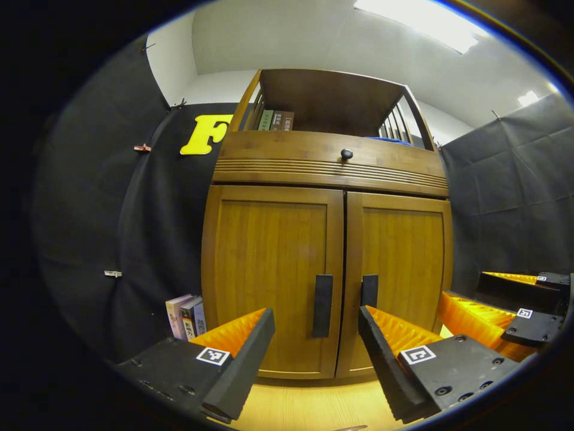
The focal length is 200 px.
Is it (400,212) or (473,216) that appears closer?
(400,212)

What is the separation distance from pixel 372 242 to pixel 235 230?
0.275 m

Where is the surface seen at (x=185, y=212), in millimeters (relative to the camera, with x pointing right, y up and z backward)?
(-489, 16, -824)

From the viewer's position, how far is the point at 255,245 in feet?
1.182

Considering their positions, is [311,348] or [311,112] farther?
[311,112]

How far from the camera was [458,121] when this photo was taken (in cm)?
121.7

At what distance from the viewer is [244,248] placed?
360 millimetres

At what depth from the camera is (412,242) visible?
13.54 inches

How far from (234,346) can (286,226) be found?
0.951 ft

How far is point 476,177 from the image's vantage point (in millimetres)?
679

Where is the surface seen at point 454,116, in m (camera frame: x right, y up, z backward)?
(1.847, 1.338, -1.265)

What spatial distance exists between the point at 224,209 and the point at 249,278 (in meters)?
0.163

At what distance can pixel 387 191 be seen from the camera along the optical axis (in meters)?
0.372

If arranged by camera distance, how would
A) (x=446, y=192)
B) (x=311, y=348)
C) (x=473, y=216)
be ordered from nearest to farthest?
(x=311, y=348) < (x=446, y=192) < (x=473, y=216)

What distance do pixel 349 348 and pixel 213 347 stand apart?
14.60 inches

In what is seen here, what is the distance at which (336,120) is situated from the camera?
2.658 ft

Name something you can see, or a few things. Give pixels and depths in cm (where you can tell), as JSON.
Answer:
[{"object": "double-door shoe cabinet", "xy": [327, 263], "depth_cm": 34.6}, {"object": "drawer", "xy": [330, 164], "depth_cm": 38.4}, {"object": "wooden floor", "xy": [310, 407]}, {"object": "open shelf", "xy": [327, 102], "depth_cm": 68.8}]

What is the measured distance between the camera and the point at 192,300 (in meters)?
0.521
